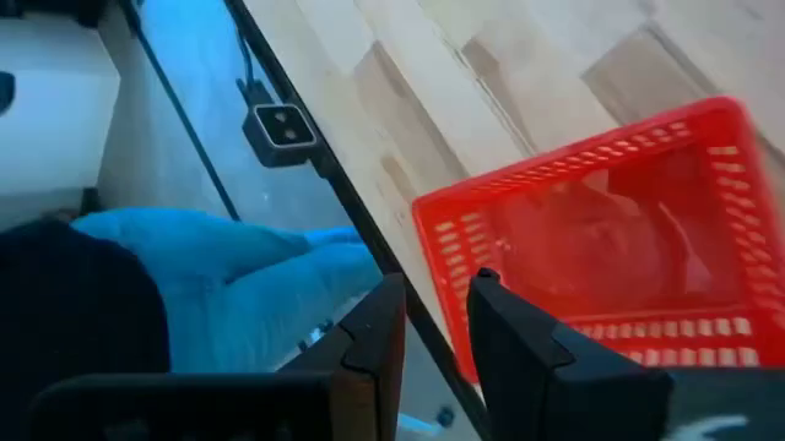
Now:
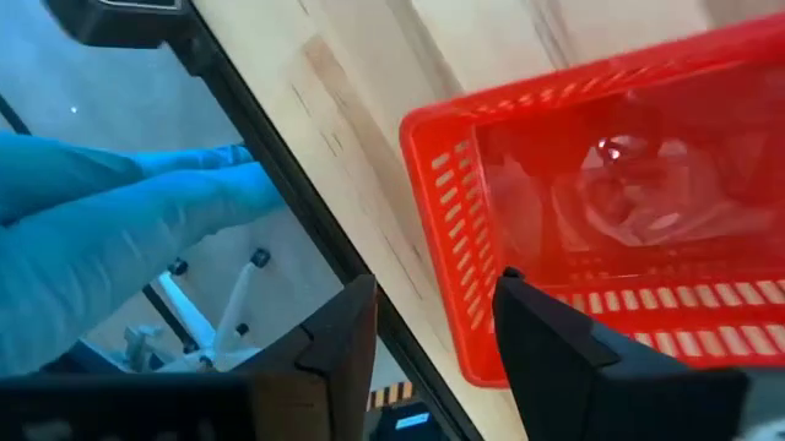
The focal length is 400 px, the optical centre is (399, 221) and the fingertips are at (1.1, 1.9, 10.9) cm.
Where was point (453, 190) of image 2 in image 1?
[454, 246]
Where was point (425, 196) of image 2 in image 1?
[427, 247]
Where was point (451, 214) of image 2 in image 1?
[453, 261]
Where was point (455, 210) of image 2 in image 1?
[457, 258]
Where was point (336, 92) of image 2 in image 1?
[401, 188]
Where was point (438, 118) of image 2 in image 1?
[437, 199]
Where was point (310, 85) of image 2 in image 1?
[387, 183]
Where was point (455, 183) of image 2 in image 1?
[456, 241]
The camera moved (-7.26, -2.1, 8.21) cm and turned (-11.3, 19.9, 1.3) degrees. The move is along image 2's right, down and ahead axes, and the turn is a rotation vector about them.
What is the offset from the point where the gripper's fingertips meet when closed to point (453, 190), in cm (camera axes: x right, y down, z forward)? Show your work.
In image 1: (454, 246)
Lens distortion: small
With the camera's turn undone = (454, 246) rotated by (11.3, -19.9, -1.3) degrees = (313, 166)
Parallax in x = 313 - 453 = -140 px
Pixels from centre = 313 - 399 = -86 px
Depth = (focal length * move right - pixels from centre * move ahead) / parallax = (400 * (-7.26) - (-86) * 8.21) / (-140) = (-2904 - (-706.06)) / (-140) = -2197.94 / (-140) = 15.7 cm
Right of the camera = (x - centre x) * depth / focal length = (453 - 399) * 15.7 / 400 = 2.1 cm
Down from the camera = (y - centre y) * depth / focal length = (190 - 221) * 15.7 / 400 = -1.2 cm
Offset = (right, down, depth) - fingertips = (2.1, -1.2, 15.7) - (1.1, 1.9, 10.9) = (1.0, -3.1, 4.8) cm
If I closed now, would that point be between the fingertips? no
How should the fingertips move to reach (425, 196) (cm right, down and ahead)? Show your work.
In image 1: (427, 247)
Lens distortion: small
With the camera's turn undone = (427, 247) rotated by (11.3, -19.9, -1.3) degrees = (284, 167)
Parallax in x = 284 - 425 = -141 px
Pixels from centre = 284 - 399 = -115 px
Depth = (focal length * move right - pixels from centre * move ahead) / parallax = (400 * (-7.26) - (-115) * 8.21) / (-141) = (-2904 - (-944.15)) / (-141) = -1959.85 / (-141) = 13.9 cm
Right of the camera = (x - centre x) * depth / focal length = (425 - 399) * 13.9 / 400 = 0.9 cm
Down from the camera = (y - centre y) * depth / focal length = (196 - 221) * 13.9 / 400 = -0.9 cm
Offset = (right, down, depth) - fingertips = (0.9, -0.9, 13.9) - (1.1, 1.9, 10.9) = (-0.2, -2.8, 3.0) cm
If I closed now, would that point be between the fingertips? no
